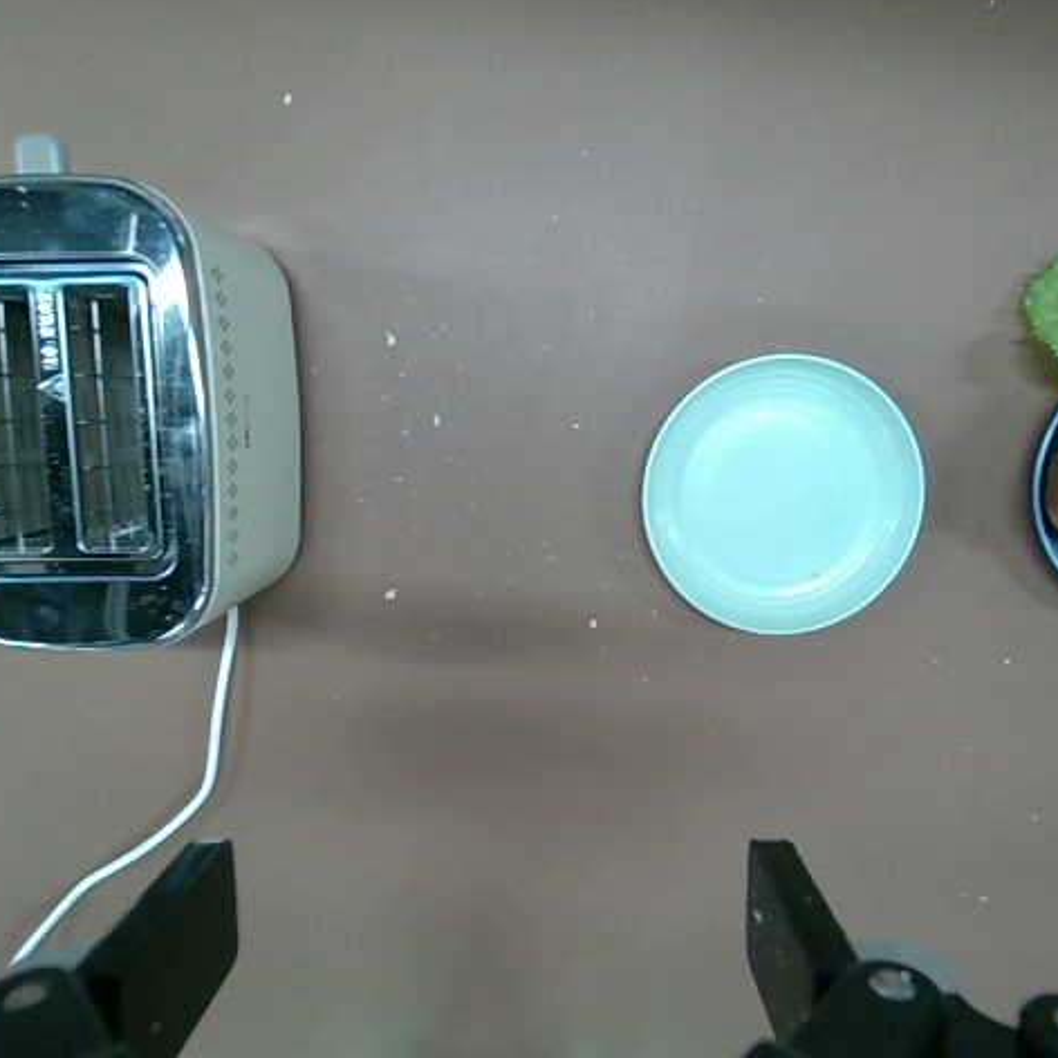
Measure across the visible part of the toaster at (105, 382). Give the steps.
Physical size ~ 24.4 cm
Edges: (80, 175), (138, 647)
Apparent size = sqrt((138 - 80)**2 + (647 - 175)**2) = 476 px
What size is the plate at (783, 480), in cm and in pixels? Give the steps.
Physical size ~ 20.0 cm
Edges: (644, 494), (924, 494)
Apparent size = 924 - 644 = 280 px
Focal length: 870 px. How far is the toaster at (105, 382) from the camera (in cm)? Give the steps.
Distance from the camera = focal length * physical size / apparent size = 870 * 24.4 / 476 = 44.6 cm
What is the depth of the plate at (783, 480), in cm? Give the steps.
Distance from the camera = focal length * physical size / apparent size = 870 * 20.0 / 280 = 62.1 cm
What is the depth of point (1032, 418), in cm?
62.7
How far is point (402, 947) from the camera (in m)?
0.69
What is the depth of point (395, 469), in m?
0.64
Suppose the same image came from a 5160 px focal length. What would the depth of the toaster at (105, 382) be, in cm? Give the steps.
Distance from the camera = focal length * physical size / apparent size = 5160 * 24.4 / 476 = 264.5 cm
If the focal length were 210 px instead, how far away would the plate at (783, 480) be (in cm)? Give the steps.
Distance from the camera = focal length * physical size / apparent size = 210 * 20.0 / 280 = 15.0 cm
